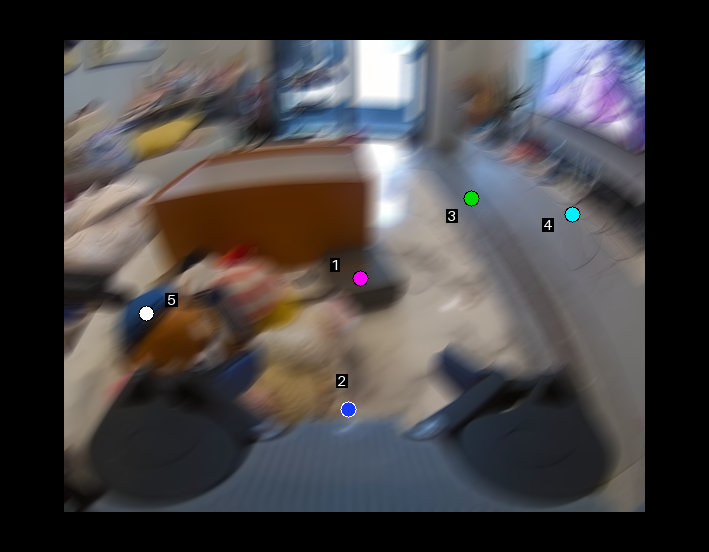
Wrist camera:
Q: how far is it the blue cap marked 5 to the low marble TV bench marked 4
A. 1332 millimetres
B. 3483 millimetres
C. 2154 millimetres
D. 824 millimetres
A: A.
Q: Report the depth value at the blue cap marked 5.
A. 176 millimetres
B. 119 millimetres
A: B.
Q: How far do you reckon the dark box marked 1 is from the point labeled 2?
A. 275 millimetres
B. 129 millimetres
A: B.
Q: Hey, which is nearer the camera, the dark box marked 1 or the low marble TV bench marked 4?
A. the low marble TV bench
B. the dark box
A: B.
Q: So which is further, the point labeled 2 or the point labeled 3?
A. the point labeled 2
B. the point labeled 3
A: B.
